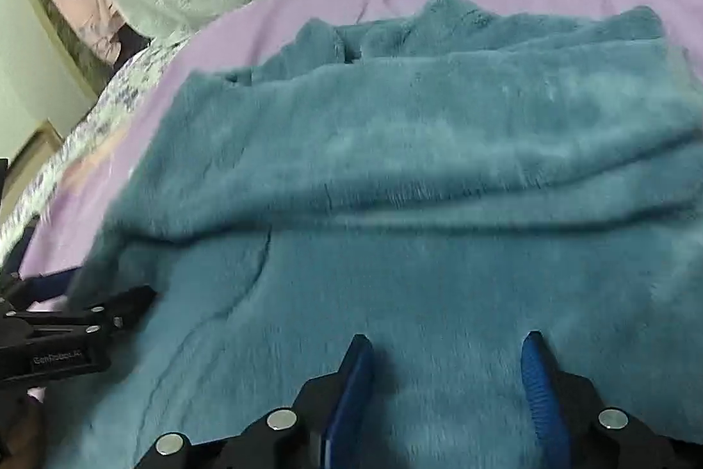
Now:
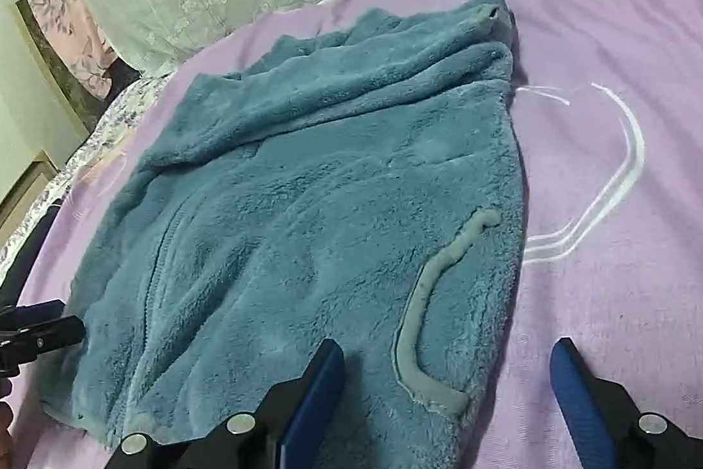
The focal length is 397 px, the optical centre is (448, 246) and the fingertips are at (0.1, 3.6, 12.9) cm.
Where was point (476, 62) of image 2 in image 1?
[693, 185]
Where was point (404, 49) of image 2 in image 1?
[531, 97]
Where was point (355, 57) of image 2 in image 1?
[433, 87]
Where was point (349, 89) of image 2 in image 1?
[445, 184]
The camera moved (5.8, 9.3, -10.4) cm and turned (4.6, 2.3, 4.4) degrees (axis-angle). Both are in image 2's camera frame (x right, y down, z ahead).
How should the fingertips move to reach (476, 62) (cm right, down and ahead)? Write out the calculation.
In image 1: (693, 185)
Lens distortion: too large to triangulate
Estimated depth: about 21.8 cm
Right of the camera: about 1.6 cm
Down from the camera: about -11.0 cm
From the fingertips = (right, down, depth) - fingertips = (1.6, -11.0, 21.8) - (0.1, 3.6, 12.9) = (1.5, -14.6, 8.9) cm
If I closed now, would that point be between the fingertips? no
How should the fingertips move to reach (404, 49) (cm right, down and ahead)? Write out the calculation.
In image 1: (531, 97)
Lens distortion: too large to triangulate
Estimated depth: about 26.0 cm
Right of the camera: about -3.2 cm
Down from the camera: about -14.3 cm
From the fingertips = (right, down, depth) - fingertips = (-3.2, -14.3, 26.0) - (0.1, 3.6, 12.9) = (-3.3, -17.9, 13.1) cm
If I closed now, would that point be between the fingertips? no
